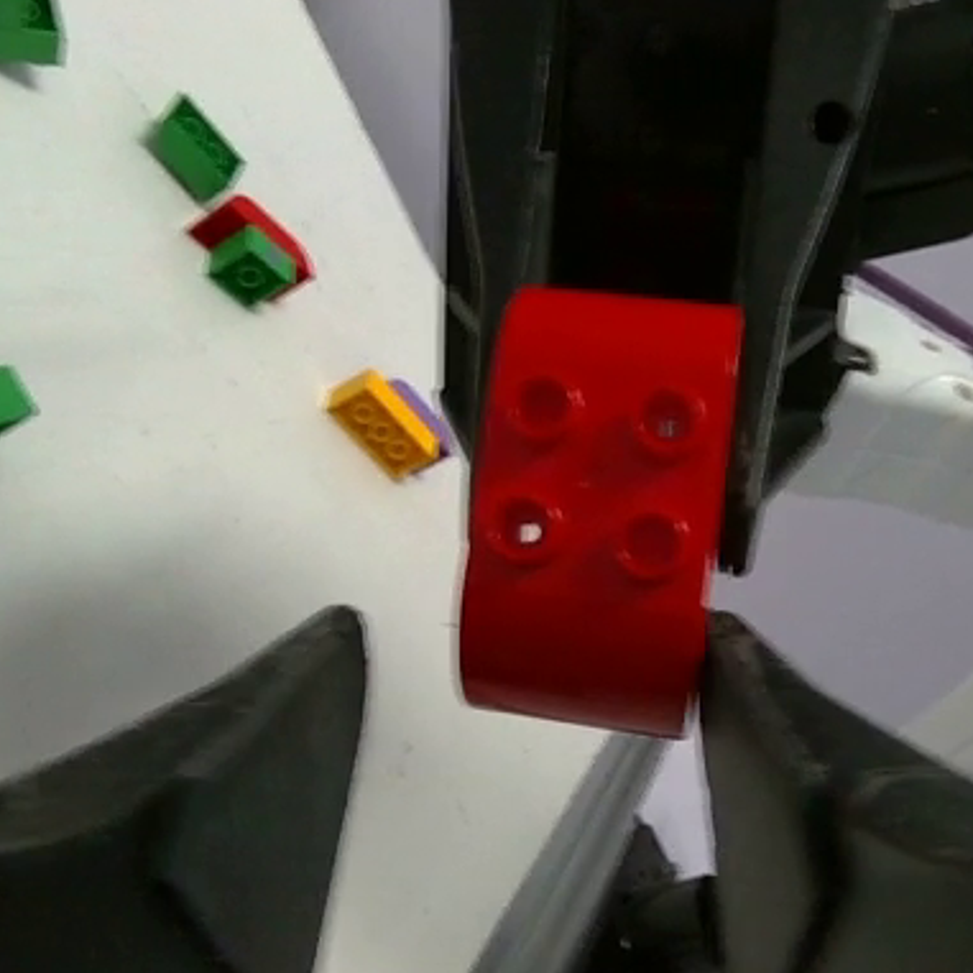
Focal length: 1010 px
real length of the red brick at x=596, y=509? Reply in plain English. In the real world, the longest dimension of the red brick at x=596, y=509 is about 2.3 in.
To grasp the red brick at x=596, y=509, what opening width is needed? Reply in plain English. The width of the red brick at x=596, y=509 is 1.3 in.
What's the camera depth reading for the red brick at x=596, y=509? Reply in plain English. The depth of the red brick at x=596, y=509 is 5.1 in.
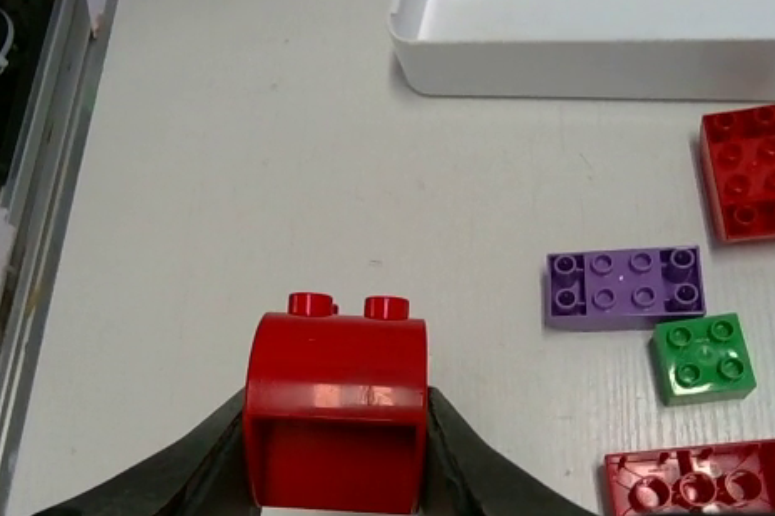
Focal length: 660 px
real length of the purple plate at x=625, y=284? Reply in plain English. In the real world, the longest dimension of the purple plate at x=625, y=284 is about 2.6 in.
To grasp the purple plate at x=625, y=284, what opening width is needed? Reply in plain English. The width of the purple plate at x=625, y=284 is 1.4 in.
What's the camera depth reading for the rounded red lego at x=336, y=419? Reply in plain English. The depth of the rounded red lego at x=336, y=419 is 4.6 in.
